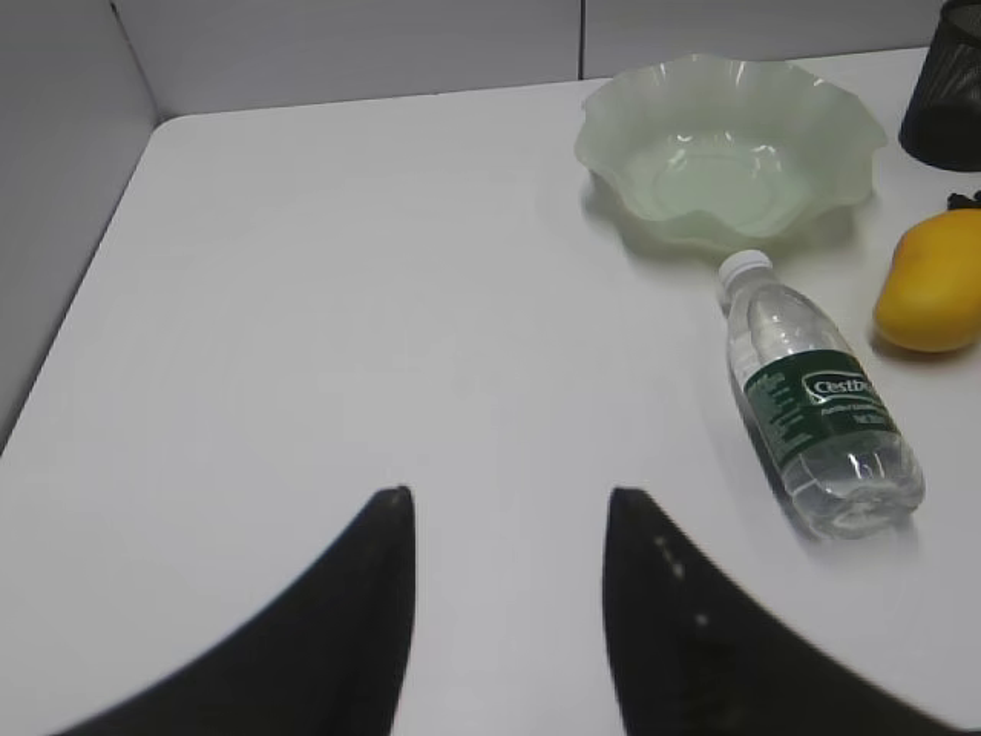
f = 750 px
Tell me how far into the scene the bottle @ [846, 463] sits, measured from the camera. Report lengths in inches. 13.4
lateral offset of the bottle from the gripper fingers, in inches? Use signs: + is right. 6.1
Relative to my gripper, is the fruit @ [928, 310] on the left or the right? right
How far ahead of your fingertips is the fruit @ [928, 310], counting only the way the gripper faces, in inches? 11.9
